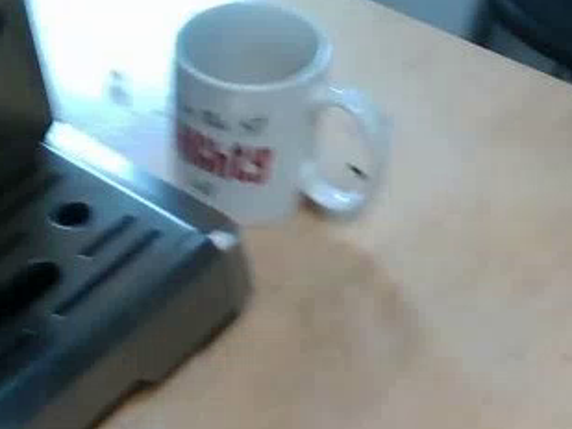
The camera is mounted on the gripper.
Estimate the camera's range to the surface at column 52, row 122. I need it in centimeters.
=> 57.0 cm, roughly.
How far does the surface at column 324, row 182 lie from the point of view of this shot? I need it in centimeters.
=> 60.8 cm.
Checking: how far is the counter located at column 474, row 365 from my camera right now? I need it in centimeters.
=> 54.2 cm from the camera.
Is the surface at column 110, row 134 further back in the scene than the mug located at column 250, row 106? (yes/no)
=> yes
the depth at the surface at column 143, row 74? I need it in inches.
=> Looks like 27.5 in.
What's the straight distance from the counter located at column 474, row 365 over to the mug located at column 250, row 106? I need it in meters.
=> 0.166 m or so.
